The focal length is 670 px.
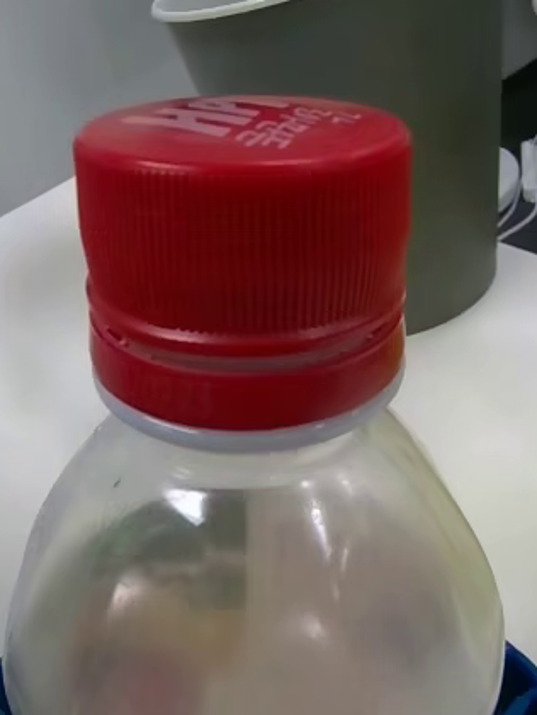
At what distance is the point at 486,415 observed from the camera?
0.388 metres

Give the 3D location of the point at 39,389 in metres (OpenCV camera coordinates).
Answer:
(-0.189, 0.027, 0.549)

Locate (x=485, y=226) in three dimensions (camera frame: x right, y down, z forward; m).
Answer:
(0.142, -0.085, 0.444)

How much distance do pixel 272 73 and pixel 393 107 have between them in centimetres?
6.5

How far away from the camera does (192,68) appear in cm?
38.9

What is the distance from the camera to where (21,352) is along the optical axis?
1.994ft

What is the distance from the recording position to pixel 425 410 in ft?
1.330

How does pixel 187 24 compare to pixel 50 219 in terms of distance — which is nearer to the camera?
pixel 187 24

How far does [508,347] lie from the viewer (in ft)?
1.399

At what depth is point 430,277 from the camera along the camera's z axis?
0.437m

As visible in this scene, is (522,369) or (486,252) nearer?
(522,369)

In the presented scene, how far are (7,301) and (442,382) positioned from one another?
1.578ft

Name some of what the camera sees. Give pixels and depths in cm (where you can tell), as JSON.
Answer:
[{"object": "gray bin", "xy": [373, 55], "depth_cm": 33.5}, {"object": "bottle", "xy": [254, 579]}]

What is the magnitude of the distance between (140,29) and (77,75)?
20.7 centimetres

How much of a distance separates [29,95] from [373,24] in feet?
5.118

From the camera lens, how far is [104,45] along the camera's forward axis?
1.721 metres

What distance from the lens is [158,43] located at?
180.2 cm
